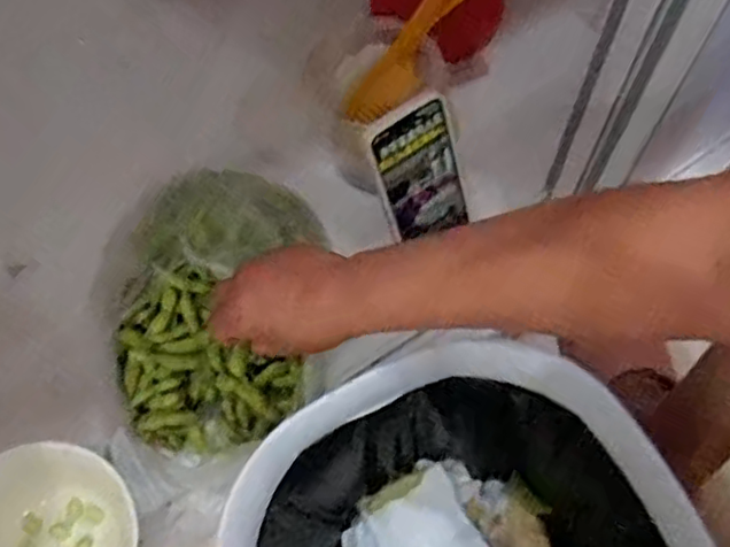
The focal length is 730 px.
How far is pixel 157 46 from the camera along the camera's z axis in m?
0.793

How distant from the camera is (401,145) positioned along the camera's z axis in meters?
0.588

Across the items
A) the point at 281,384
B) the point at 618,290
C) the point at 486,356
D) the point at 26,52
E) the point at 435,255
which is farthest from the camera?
the point at 26,52

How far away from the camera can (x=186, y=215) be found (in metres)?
0.639

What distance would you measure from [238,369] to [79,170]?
38.1 cm

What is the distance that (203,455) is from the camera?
1.955 feet

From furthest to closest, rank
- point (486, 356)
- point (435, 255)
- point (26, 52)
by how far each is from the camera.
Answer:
1. point (26, 52)
2. point (486, 356)
3. point (435, 255)

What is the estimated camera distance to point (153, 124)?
834mm

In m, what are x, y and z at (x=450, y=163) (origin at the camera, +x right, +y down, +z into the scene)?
(0.074, -0.095, 0.633)

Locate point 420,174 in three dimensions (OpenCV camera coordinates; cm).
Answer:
(4.8, -8.5, 62.5)

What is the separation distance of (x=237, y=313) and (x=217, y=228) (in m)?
0.165

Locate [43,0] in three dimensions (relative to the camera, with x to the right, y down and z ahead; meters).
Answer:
(-0.334, -0.283, 0.757)

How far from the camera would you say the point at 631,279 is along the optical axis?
0.333m

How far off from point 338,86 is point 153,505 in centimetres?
40.1

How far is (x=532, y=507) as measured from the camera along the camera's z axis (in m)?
0.589

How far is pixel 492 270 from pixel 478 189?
0.346 m

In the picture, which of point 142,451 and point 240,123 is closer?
point 142,451

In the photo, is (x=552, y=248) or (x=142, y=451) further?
(x=142, y=451)

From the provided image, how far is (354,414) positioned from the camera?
47.1cm

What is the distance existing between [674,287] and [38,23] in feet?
2.319

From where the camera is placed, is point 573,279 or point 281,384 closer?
point 573,279

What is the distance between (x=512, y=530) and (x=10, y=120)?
2.172 feet

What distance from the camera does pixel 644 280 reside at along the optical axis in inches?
12.95
